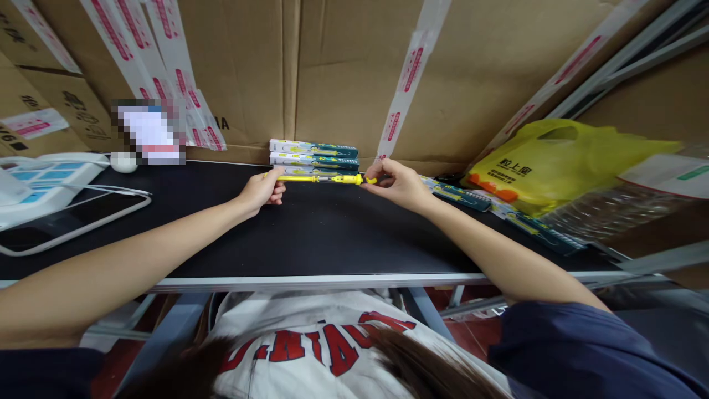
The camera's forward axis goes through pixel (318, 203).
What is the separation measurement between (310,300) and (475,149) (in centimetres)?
66.6

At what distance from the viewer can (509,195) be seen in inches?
16.47

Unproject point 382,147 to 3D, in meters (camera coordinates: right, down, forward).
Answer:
(0.172, -0.199, 0.486)

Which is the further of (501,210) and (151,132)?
(501,210)

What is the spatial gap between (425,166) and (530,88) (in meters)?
0.295

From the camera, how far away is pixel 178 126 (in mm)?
419

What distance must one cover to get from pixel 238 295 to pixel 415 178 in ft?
1.633

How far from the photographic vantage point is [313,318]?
0.258 m

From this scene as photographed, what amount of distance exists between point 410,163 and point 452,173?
0.524 ft

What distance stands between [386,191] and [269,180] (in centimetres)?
18.8

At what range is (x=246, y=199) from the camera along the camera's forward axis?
0.874ft

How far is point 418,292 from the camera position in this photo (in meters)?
0.423

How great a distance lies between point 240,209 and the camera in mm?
257

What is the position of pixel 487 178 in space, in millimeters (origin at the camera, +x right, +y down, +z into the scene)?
(425, -83, 455)

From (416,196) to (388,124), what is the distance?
295 mm

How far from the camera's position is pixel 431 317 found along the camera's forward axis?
1.215 ft

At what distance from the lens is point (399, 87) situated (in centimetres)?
37.7

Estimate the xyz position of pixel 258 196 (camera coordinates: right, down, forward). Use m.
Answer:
(-0.091, -0.014, 0.275)

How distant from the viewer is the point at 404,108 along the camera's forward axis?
41.2cm
